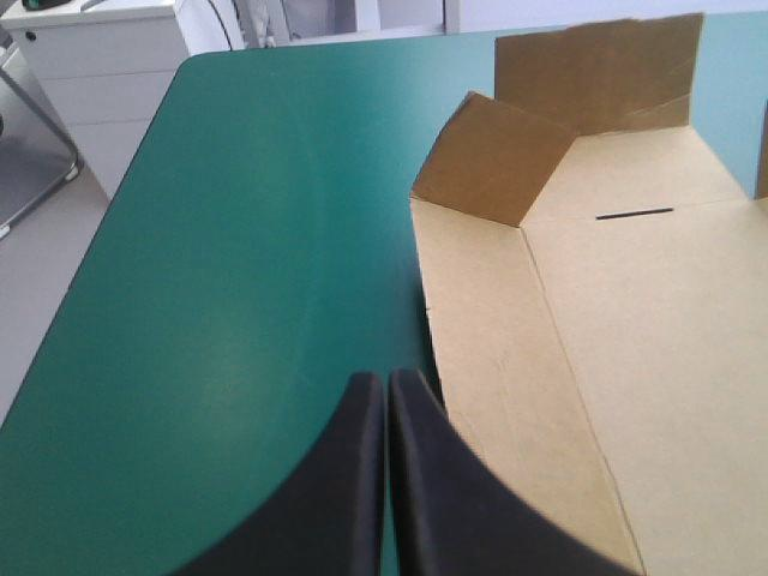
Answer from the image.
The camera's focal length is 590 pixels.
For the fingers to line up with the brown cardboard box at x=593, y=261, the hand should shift 14.8 centimeters right.
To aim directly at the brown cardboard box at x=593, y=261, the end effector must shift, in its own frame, down.
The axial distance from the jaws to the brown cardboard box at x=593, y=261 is 28.1 centimeters.
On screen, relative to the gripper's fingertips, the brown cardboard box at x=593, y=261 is higher.
